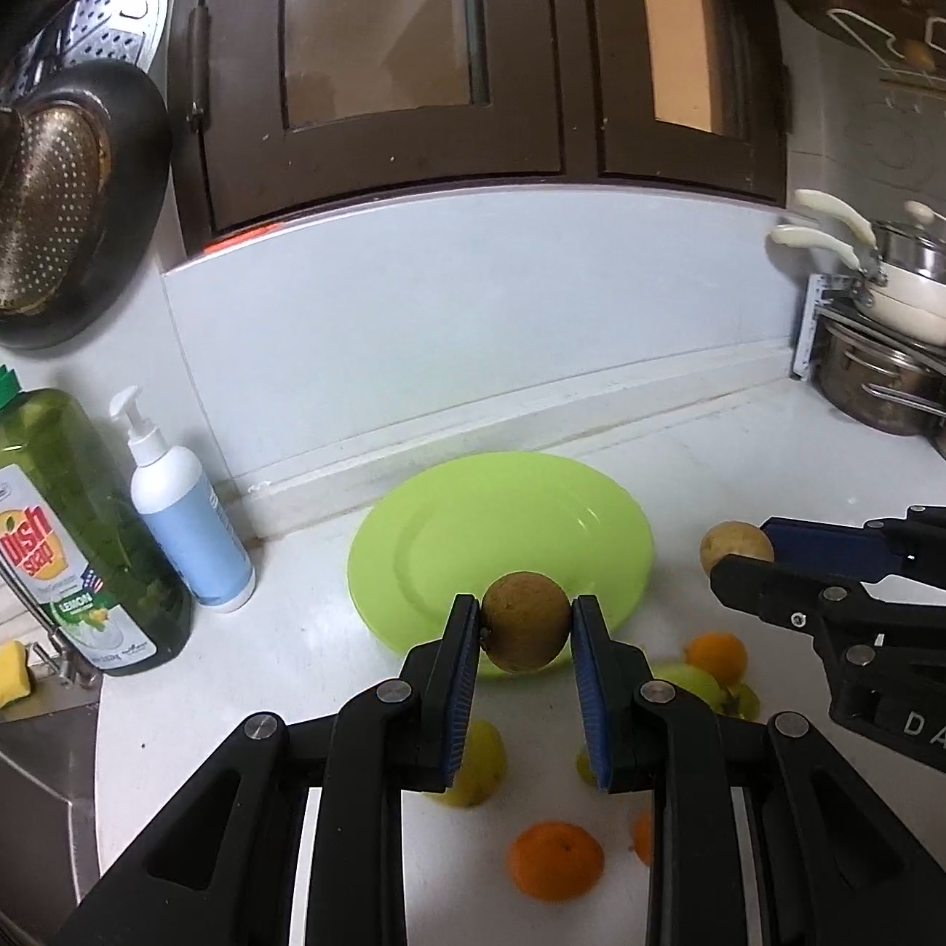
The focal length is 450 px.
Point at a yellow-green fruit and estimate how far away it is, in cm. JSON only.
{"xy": [479, 776], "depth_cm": 17.1}
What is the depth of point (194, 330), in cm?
24.9
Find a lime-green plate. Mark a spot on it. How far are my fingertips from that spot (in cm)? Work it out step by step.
Where the fingertips would meet: pixel (523, 610), depth ~ 13.1 cm
Lime-green plate: pixel (471, 520), depth ~ 35.3 cm
Forward = object depth - fingertip depth = 35.3 - 13.1 = 22.2 cm
Right of the fingertips ~ -4.2 cm
Down from the fingertips ~ -1.3 cm
Total distance = sqrt(forward**2 + right**2 + down**2) = sqrt(22.2**2 + (-4.2)**2 + (-1.3)**2) = 22.6 cm
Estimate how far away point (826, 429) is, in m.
0.459
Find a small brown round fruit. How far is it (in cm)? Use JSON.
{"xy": [523, 605], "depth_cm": 11.1}
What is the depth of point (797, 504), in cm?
35.6
